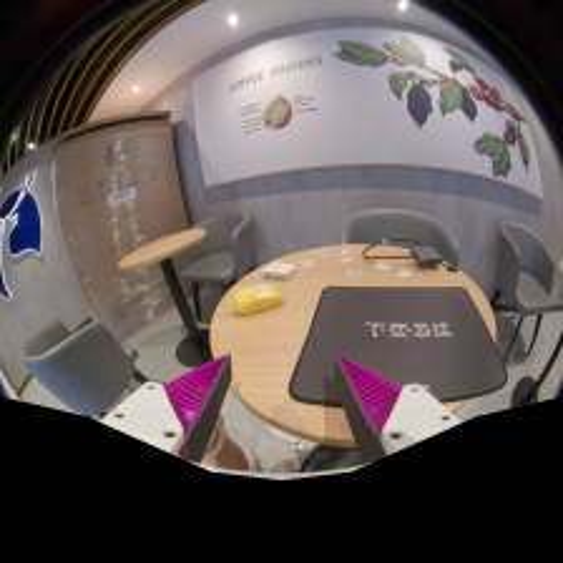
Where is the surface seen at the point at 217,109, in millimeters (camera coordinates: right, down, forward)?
(-528, -1402, 1321)

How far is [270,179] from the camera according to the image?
5.084 feet

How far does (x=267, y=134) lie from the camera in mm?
1327

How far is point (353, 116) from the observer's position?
103.7 cm

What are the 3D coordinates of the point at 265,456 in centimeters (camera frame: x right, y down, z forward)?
(-7.5, 78.8, 74.6)

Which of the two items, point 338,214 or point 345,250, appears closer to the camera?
point 345,250

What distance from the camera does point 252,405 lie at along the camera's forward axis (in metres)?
0.22

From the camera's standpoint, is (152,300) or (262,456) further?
(152,300)

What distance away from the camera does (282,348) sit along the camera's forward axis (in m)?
0.30

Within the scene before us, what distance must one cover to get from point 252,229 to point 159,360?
1325 millimetres

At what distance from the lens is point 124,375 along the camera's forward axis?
706mm

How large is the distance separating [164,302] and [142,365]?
2.501ft

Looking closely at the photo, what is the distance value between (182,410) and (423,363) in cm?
26.5

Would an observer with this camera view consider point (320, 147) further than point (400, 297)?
Yes

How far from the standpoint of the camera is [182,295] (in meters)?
1.27

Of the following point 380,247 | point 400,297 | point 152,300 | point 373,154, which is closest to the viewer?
point 400,297

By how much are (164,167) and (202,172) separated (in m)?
0.39

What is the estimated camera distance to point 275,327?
0.34 metres

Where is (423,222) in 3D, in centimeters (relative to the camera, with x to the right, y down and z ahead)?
(79.4, -32.7, 101.6)

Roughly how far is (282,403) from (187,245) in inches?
36.18

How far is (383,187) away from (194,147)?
163.4 centimetres

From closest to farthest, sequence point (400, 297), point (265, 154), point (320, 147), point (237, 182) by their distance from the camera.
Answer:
point (400, 297) → point (320, 147) → point (265, 154) → point (237, 182)

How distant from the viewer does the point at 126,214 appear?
1.44 m
